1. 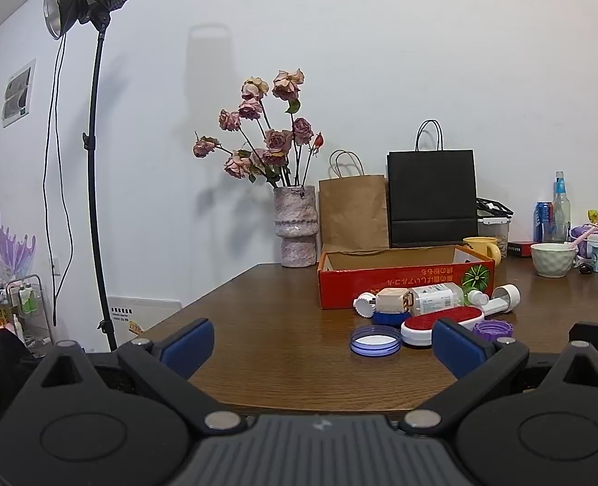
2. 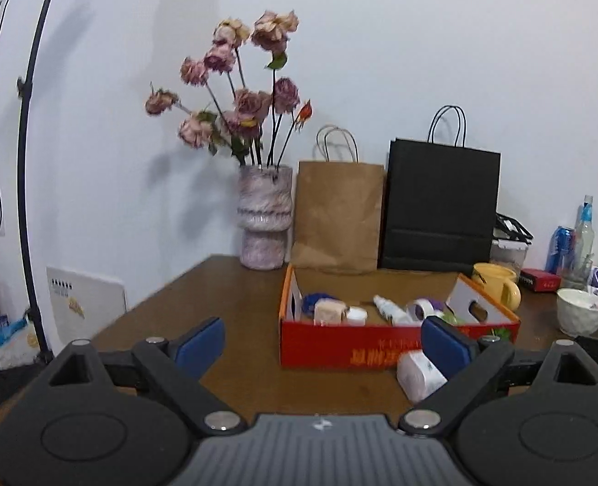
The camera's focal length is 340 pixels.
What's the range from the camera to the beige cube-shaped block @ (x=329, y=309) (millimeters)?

496 millimetres

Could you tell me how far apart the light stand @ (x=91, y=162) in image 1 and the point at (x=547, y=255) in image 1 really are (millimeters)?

1231 millimetres

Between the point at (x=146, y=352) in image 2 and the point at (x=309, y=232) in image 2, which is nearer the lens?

the point at (x=146, y=352) in image 2

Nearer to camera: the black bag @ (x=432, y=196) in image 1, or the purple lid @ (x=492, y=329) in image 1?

the purple lid

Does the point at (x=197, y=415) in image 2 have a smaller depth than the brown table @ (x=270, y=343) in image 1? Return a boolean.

true

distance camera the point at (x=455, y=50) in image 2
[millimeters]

702 millimetres

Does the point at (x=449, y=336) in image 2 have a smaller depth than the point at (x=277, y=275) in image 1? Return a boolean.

true

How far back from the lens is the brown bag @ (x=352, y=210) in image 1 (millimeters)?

991 millimetres

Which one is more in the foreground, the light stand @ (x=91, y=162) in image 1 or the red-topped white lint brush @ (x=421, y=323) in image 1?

the red-topped white lint brush

